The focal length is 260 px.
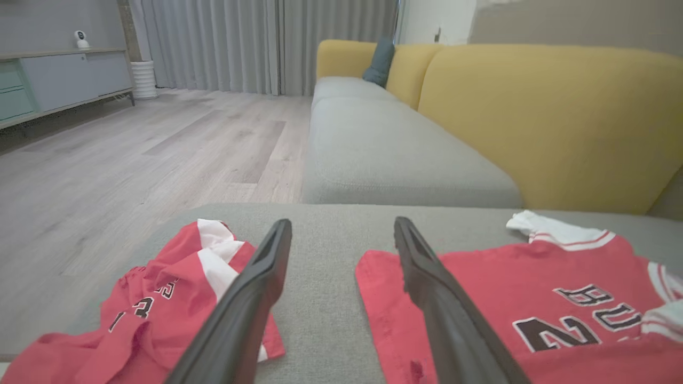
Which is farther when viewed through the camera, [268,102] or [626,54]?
[268,102]

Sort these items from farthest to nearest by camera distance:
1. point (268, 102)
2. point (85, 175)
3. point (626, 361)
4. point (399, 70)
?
point (268, 102), point (399, 70), point (85, 175), point (626, 361)

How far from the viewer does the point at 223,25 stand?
309.4cm

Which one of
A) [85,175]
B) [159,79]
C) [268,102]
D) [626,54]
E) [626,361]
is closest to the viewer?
[626,361]

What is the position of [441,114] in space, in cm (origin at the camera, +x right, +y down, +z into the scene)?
(48.2, -42.7, 125.0)

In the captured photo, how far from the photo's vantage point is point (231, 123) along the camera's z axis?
85.06 inches

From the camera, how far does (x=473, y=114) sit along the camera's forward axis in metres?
0.98

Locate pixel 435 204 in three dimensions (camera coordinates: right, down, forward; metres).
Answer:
(0.227, 0.001, 0.633)

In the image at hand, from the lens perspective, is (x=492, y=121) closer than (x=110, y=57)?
Yes

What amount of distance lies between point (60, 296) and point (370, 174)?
2.952 feet

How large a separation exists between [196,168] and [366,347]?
143.9 centimetres

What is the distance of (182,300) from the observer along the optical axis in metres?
0.23

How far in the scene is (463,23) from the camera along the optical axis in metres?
1.66

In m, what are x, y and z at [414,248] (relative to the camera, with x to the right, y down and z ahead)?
(0.025, 0.016, 0.089)

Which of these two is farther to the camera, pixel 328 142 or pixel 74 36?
pixel 74 36

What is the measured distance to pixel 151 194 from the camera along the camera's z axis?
113.0 cm

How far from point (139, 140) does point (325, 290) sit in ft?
6.55

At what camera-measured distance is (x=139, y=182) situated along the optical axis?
3.995 ft

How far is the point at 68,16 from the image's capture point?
6.547ft

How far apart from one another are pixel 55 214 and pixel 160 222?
428 mm

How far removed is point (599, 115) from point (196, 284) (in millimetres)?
796

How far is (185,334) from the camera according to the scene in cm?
20.1

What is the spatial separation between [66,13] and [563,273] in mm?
3483
